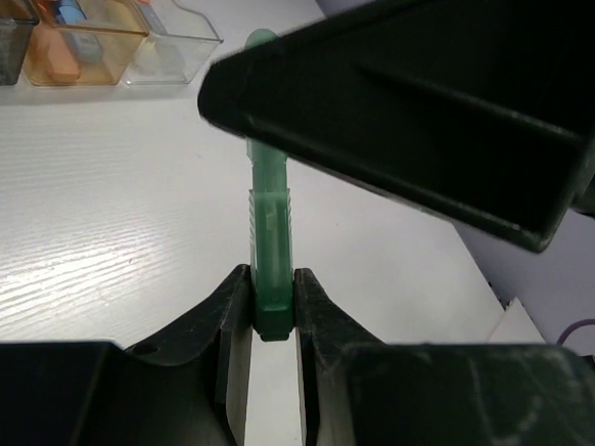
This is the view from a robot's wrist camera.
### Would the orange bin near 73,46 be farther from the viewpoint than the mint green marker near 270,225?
yep

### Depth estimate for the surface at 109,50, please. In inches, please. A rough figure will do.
12 inches

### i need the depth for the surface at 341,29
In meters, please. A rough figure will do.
0.09 meters

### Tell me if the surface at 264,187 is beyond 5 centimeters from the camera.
yep

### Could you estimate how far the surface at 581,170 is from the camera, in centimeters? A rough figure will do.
8 centimeters

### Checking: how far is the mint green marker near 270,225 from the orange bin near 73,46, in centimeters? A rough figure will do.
26 centimeters

